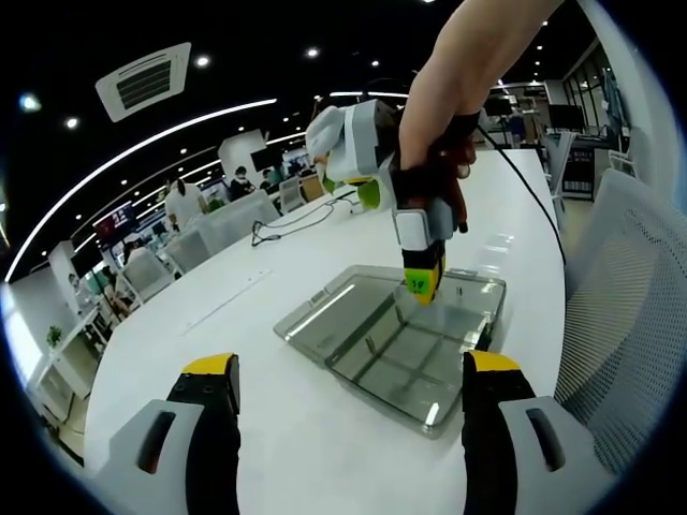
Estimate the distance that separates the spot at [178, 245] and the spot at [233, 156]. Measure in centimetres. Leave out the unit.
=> 439
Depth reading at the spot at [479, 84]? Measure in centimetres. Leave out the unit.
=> 10
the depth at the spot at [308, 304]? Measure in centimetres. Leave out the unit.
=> 31
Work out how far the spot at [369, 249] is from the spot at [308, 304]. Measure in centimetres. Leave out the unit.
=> 21
